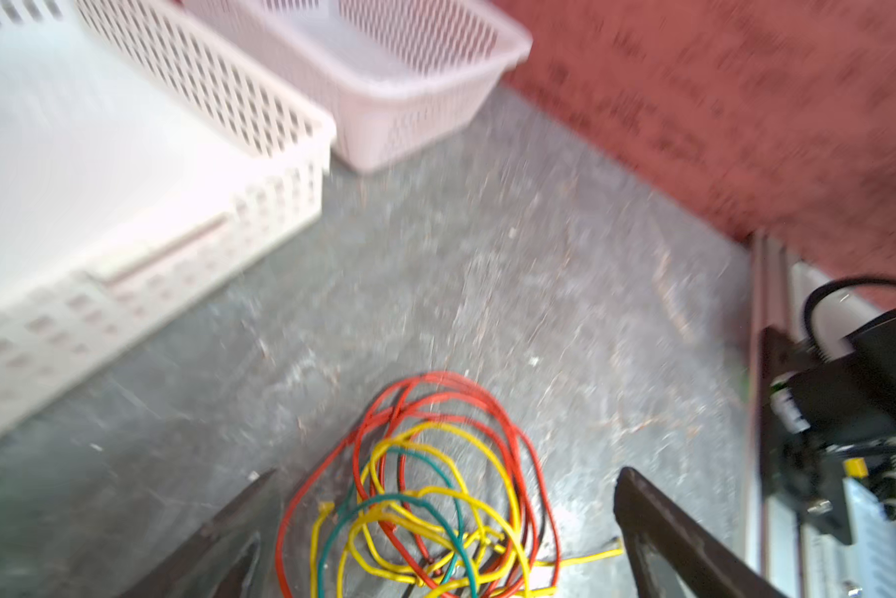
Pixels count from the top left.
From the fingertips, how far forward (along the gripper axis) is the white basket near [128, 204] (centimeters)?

Around 19.0 centimeters forward.

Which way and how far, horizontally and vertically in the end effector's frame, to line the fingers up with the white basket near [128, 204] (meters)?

Shift 0.239 meters left and 0.033 meters up.

